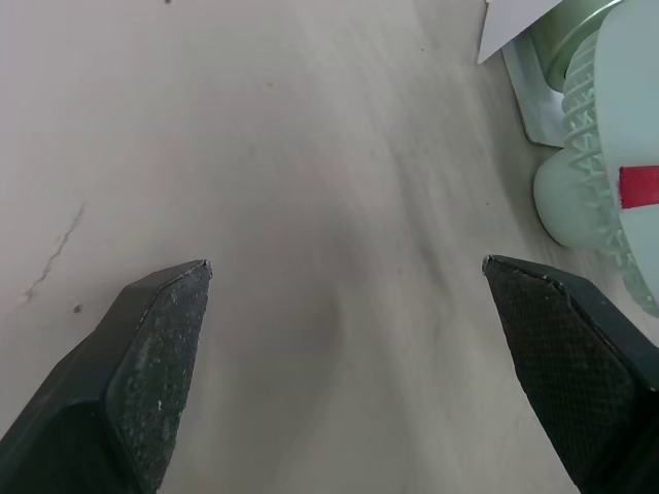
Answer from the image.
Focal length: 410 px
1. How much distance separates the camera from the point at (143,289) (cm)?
7 cm
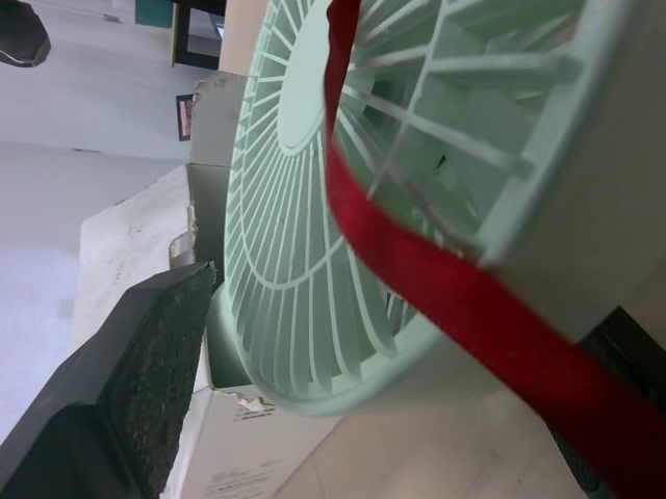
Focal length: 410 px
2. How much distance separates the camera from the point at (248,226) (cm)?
14 cm
